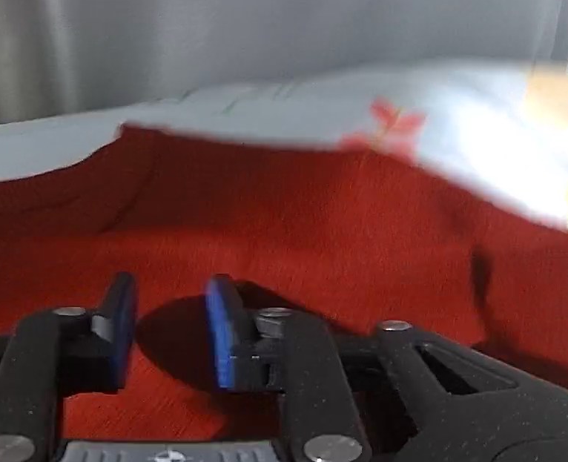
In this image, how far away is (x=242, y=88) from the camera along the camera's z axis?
344mm

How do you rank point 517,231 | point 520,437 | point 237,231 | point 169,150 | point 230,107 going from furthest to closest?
point 230,107, point 169,150, point 237,231, point 517,231, point 520,437

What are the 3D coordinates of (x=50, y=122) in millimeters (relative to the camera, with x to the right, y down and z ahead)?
(-129, -59, 284)

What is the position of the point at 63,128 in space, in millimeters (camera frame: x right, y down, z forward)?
(-117, -54, 276)

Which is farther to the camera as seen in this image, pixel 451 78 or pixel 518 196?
pixel 451 78

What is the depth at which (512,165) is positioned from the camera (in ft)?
0.74

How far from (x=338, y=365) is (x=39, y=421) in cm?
4.4

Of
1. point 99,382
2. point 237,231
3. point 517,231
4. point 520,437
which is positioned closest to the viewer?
point 520,437

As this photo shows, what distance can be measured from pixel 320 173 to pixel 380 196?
2.8 cm

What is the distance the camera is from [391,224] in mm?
202

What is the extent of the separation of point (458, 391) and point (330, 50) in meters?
0.29

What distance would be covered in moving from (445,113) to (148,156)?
142 mm

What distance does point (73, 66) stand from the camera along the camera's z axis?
12.82 inches

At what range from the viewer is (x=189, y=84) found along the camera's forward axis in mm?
347

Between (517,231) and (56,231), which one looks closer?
(517,231)

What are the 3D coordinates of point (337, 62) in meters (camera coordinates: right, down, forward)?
(0.037, -0.108, 0.349)

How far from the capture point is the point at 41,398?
2.58 inches

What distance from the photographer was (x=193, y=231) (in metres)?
0.21

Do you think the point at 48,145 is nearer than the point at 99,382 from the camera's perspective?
No

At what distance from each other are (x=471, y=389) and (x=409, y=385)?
0.01 m

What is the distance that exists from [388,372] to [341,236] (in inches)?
4.86

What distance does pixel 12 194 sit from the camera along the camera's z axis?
23.2 cm

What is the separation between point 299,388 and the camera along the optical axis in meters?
0.07
